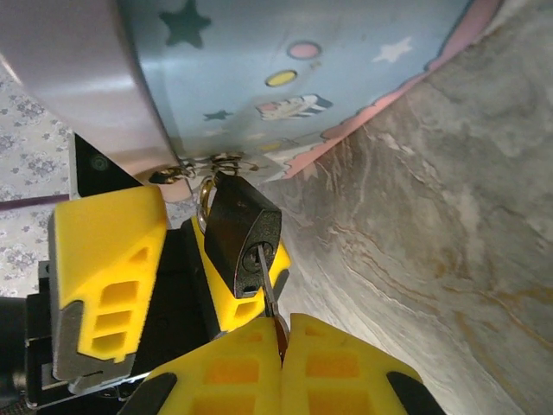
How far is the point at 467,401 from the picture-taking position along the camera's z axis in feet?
0.271

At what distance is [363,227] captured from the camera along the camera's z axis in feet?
0.402

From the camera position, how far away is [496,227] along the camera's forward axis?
0.214 feet

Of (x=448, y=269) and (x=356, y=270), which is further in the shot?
(x=356, y=270)

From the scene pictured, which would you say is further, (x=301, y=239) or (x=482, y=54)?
(x=301, y=239)

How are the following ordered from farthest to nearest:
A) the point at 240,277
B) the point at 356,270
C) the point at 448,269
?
the point at 356,270
the point at 240,277
the point at 448,269

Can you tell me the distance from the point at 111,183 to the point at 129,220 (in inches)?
3.96

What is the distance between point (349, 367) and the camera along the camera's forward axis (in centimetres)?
6.9

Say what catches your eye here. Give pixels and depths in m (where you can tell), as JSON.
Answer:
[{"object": "thin dark metal key", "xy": [266, 292]}, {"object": "small black metal padlock", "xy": [242, 237], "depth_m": 0.106}]

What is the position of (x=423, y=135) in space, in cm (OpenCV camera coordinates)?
(3.5, -1.8, 8.1)

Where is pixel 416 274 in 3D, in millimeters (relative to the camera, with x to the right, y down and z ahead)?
(39, 19, 95)

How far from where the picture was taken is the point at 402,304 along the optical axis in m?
0.106

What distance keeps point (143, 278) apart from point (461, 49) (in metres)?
0.099

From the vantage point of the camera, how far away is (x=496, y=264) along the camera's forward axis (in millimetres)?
67

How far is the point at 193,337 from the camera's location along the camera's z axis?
0.511ft

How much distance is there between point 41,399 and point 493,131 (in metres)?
0.174

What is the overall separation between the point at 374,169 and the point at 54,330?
0.111 metres

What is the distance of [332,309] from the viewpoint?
17.5 centimetres
